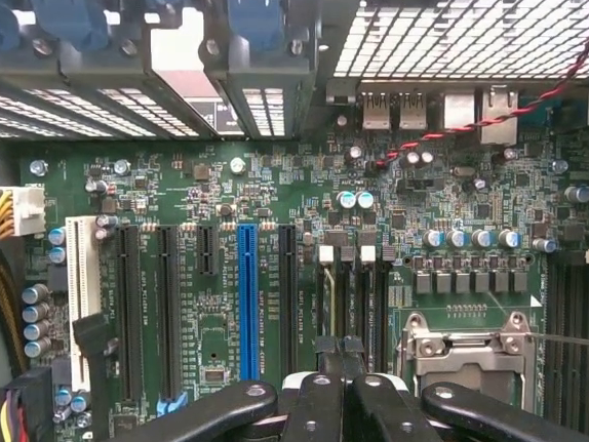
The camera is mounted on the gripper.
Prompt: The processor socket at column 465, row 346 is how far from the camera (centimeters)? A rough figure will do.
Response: 21 cm

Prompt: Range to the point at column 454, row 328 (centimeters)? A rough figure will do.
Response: 21 cm

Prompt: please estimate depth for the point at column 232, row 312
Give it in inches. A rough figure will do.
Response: 8 in

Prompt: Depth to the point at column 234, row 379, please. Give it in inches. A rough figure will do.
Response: 8 in

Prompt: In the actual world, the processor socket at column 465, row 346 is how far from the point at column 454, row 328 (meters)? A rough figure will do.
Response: 0.01 m

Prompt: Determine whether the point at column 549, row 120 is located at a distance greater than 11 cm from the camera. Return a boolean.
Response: True

